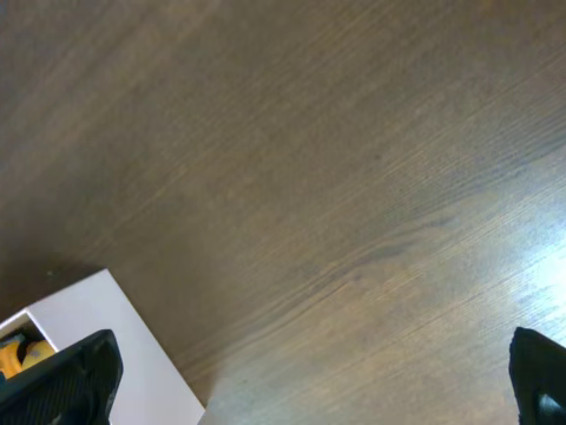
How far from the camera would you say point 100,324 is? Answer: About 35.9 cm from the camera.
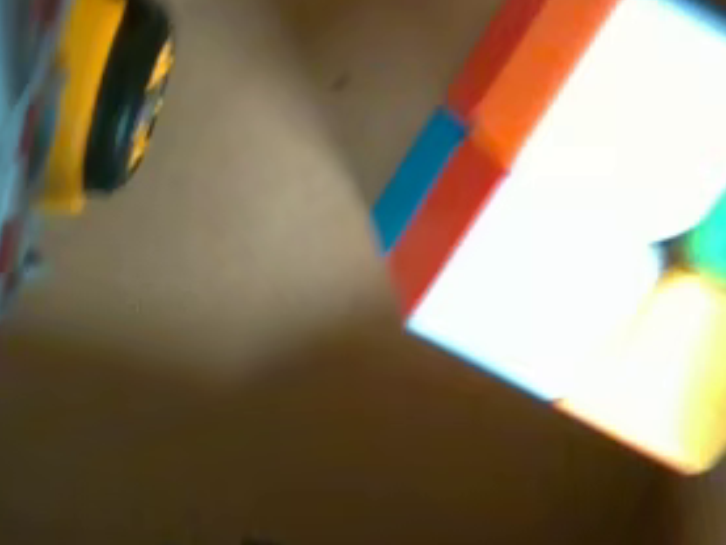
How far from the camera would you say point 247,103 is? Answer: About 15.6 cm from the camera.
